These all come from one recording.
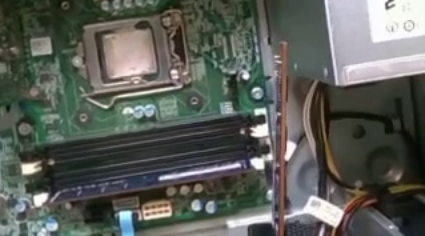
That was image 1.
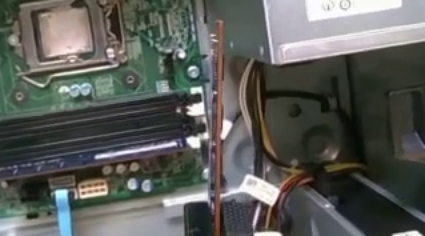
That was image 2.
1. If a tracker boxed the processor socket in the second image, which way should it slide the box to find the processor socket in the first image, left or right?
right
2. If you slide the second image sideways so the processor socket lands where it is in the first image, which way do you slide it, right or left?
right
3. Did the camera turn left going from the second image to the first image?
yes
